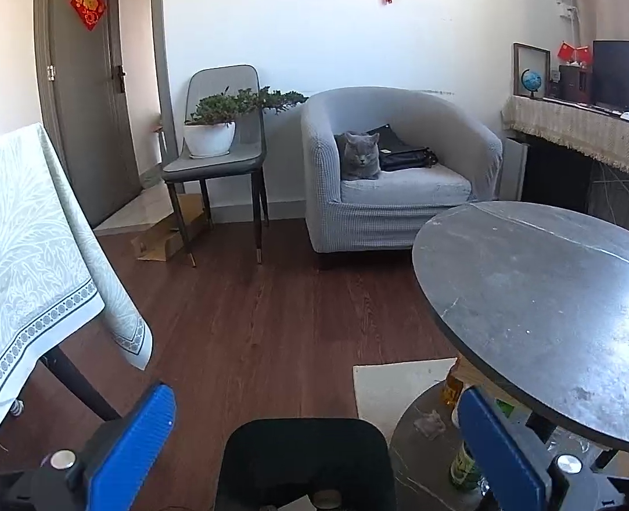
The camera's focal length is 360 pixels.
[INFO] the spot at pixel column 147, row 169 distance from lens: 2806mm
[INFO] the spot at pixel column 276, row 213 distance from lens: 1878mm
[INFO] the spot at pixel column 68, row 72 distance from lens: 1669mm
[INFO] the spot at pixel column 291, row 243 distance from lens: 1626mm
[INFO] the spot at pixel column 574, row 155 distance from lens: 1401mm
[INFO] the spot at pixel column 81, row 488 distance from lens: 58mm
